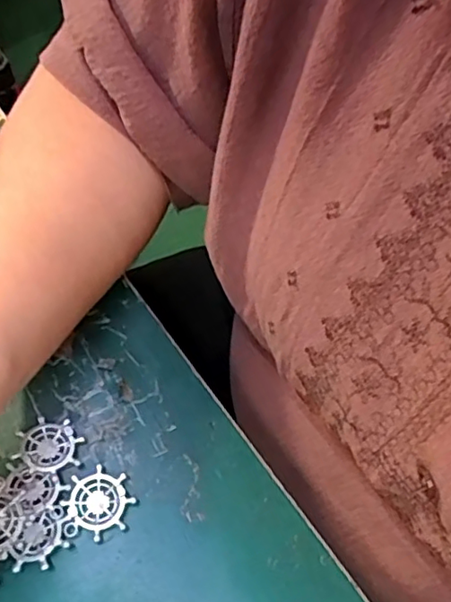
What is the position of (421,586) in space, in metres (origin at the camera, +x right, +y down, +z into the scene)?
(0.099, 0.144, 0.290)

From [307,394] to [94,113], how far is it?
6.77 inches

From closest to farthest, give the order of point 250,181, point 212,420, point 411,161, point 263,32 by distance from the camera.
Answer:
1. point 411,161
2. point 263,32
3. point 250,181
4. point 212,420

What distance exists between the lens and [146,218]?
31.0 centimetres

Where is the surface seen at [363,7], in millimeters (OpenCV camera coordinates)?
(43, -91, 196)

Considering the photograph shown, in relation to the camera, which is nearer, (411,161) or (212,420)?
(411,161)

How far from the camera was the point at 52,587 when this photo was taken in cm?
25.3

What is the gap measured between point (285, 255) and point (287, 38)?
7.8cm

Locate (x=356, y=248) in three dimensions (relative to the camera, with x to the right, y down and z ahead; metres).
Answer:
(0.047, -0.018, 0.217)

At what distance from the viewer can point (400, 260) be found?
0.683 feet

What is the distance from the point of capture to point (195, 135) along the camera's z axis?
0.291m

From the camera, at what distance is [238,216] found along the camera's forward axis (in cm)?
27.4

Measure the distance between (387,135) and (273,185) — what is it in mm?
55

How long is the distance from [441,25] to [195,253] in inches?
13.78

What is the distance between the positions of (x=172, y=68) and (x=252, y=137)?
60 millimetres

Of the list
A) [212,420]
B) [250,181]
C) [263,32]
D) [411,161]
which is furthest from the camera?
[212,420]

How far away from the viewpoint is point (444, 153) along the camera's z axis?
0.628 feet

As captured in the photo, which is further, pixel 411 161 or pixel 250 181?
pixel 250 181

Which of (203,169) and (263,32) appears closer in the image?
(263,32)

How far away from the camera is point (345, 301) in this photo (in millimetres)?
224

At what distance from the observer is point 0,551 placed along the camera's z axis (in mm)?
251

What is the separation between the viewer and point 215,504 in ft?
0.893

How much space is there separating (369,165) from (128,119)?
12.9cm
